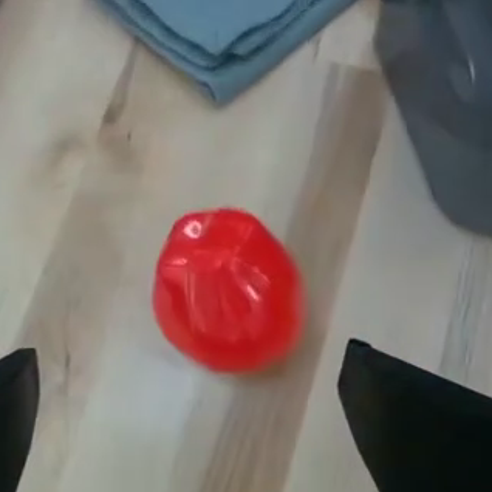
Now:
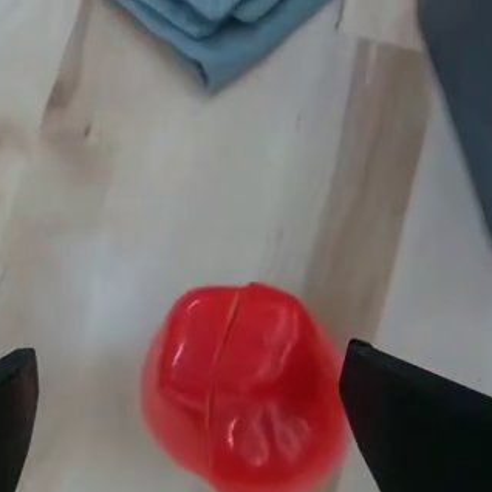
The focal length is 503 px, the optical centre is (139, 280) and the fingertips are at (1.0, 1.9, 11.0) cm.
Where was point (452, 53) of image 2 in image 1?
[402, 71]
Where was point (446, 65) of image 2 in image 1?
[397, 80]
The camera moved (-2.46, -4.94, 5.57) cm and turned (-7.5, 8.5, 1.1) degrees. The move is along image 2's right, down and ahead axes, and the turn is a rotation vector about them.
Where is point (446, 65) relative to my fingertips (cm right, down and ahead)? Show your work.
Match in image 1: (397, 80)
Lens distortion: small
Without the rotation = (397, 80) rotated by (7.5, -8.5, -1.1) degrees = (317, 10)
Shift in x = 317 - 446 = -129 px
Pixels from centre = 317 - 139 = 178 px
Depth = (focal length × move right - pixels from centre × move ahead) / shift = (503 × (-2.46) - 178 × 5.57) / (-129) = (-1237.38 - 991.46) / (-129) = -2228.84 / (-129) = 17.3 cm
Right of the camera ≈ 10.7 cm
Down from the camera ≈ -7.5 cm
From the fingertips = (right, down, depth) - fingertips = (10.7, -7.5, 17.3) - (1.0, 1.9, 11.0) = (9.7, -9.4, 6.3) cm
Between the fingers? no
